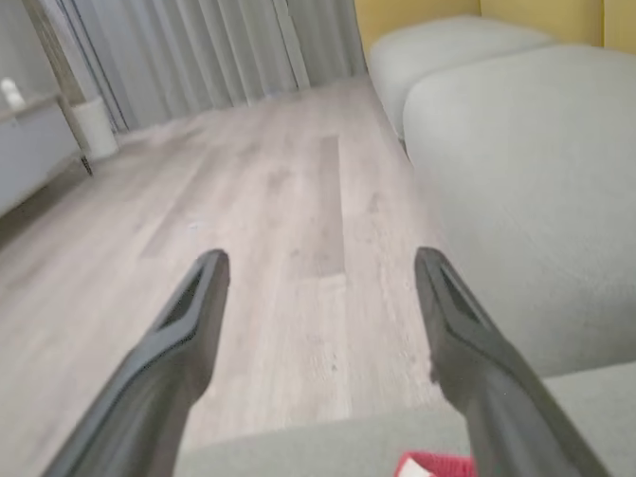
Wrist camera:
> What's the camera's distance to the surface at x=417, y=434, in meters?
The camera is 0.35 m from the surface at x=417, y=434.
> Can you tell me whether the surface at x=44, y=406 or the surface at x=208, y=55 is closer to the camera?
The surface at x=44, y=406 sits closer.
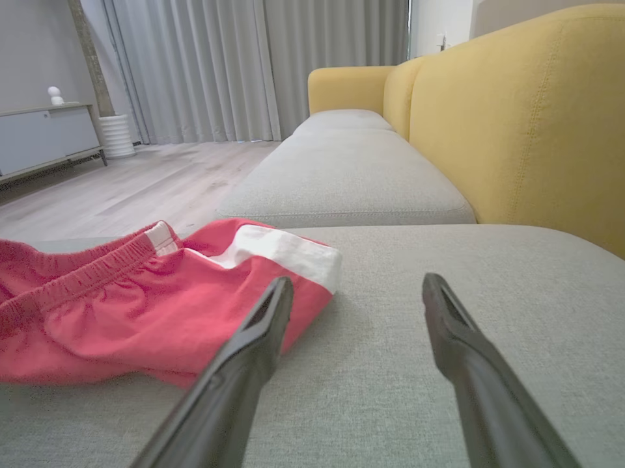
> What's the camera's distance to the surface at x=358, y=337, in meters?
The camera is 0.25 m from the surface at x=358, y=337.
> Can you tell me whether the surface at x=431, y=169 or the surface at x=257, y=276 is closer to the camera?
The surface at x=257, y=276 sits closer.
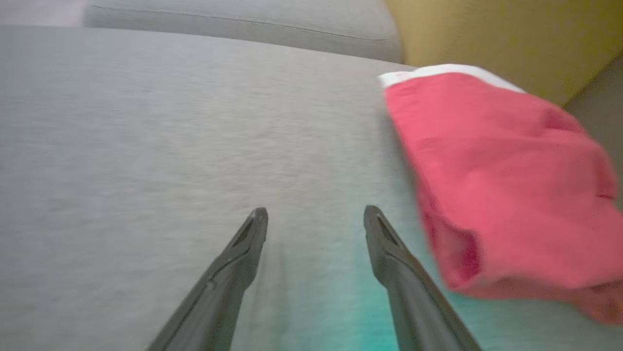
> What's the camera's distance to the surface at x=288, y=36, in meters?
The camera is 0.40 m from the surface at x=288, y=36.
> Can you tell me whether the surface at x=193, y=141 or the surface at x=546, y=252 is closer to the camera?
The surface at x=546, y=252 sits closer.
